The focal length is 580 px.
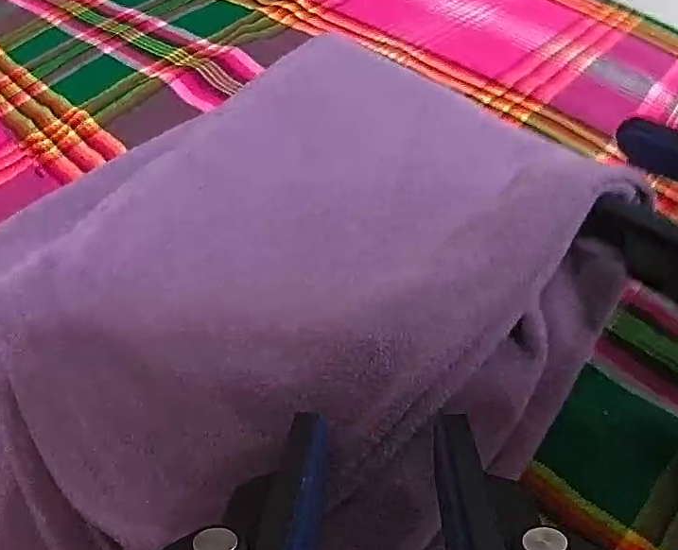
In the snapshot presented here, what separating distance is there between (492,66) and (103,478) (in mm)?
228

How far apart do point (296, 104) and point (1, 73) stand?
196 mm

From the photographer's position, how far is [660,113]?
0.756ft

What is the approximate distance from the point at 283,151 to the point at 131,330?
0.245ft

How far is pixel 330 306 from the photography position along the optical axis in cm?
14.5

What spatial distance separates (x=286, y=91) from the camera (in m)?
0.202

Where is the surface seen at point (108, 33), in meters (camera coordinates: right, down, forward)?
(-0.128, -0.132, 0.291)

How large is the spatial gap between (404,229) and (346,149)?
0.038 m

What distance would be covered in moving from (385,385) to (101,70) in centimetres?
22.5

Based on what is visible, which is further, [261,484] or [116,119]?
[116,119]

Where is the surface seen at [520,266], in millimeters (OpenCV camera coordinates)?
(46, -2, 147)

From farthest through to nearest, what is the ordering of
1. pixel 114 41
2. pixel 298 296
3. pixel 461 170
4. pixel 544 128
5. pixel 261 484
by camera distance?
pixel 114 41
pixel 544 128
pixel 461 170
pixel 298 296
pixel 261 484

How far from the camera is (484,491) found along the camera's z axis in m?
0.089

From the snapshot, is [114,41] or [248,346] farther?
[114,41]

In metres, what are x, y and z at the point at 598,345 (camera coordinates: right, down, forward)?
(0.075, 0.021, 0.161)

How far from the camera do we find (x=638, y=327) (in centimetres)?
16.5

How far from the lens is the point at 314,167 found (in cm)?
17.8

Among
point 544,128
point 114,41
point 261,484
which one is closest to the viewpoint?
point 261,484

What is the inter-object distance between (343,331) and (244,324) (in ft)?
0.079

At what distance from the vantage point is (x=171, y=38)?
0.922 feet

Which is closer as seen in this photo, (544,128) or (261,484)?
(261,484)

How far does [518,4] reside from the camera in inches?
11.65

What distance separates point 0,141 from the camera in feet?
0.769
